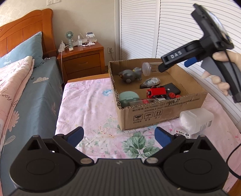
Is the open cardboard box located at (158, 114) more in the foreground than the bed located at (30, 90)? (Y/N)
Y
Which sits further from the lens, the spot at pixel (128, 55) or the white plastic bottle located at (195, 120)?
spot at pixel (128, 55)
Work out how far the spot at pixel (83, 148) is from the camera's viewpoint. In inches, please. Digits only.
8.9
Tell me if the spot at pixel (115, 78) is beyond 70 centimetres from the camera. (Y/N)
N
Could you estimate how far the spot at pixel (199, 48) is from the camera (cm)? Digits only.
13.7
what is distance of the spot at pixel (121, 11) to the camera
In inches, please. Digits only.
42.2
